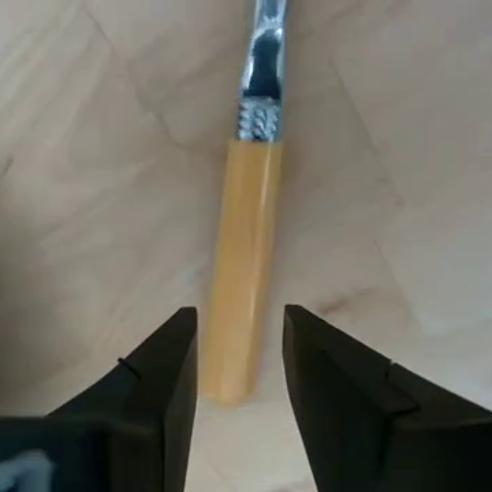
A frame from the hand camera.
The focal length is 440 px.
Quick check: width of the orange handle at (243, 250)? roughly 1.6 cm
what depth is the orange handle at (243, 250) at roughly 12.9 cm
